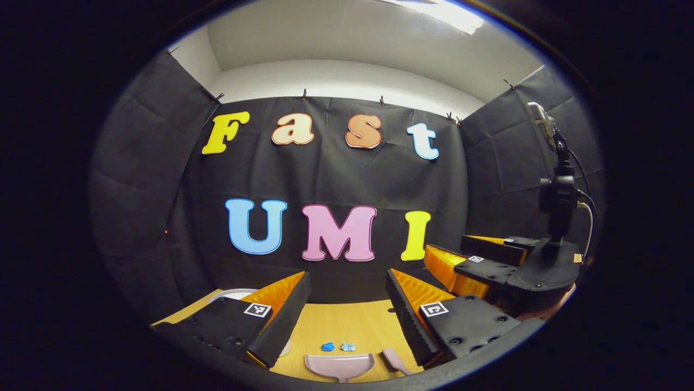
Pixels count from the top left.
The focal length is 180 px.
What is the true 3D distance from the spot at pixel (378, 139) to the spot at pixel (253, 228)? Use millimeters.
775 mm
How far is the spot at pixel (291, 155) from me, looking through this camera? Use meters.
0.749 m
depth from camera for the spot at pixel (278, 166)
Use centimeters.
74.2 cm
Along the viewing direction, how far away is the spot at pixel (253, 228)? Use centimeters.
72.0 cm
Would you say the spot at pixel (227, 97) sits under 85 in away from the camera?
yes
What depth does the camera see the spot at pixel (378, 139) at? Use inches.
31.6 in
